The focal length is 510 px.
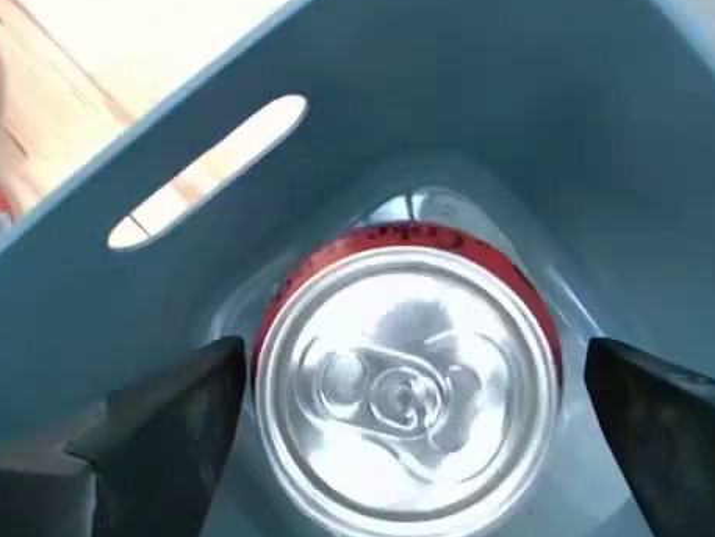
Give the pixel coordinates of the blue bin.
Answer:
(675, 176)

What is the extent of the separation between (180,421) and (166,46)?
0.197 metres

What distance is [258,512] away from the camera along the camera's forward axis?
0.204 meters

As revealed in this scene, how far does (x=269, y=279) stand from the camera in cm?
21.0

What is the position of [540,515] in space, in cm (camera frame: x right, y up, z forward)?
(7.7, -10.4, 21.1)

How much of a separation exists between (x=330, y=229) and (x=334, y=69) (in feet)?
0.304

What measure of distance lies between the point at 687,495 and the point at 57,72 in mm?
266

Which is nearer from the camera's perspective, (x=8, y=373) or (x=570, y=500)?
(x=8, y=373)

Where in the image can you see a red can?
(406, 365)

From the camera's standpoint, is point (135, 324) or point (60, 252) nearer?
point (60, 252)

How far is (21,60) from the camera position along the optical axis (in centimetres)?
22.8

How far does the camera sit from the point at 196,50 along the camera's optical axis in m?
0.223

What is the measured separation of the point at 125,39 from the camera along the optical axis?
224 millimetres

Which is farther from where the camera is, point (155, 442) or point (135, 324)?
point (135, 324)

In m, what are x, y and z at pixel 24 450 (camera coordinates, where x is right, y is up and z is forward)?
(-0.040, -0.022, 0.062)

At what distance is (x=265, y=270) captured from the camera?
0.208m

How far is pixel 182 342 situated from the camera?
204 mm

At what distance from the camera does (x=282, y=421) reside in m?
0.102

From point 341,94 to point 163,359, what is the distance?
124 millimetres
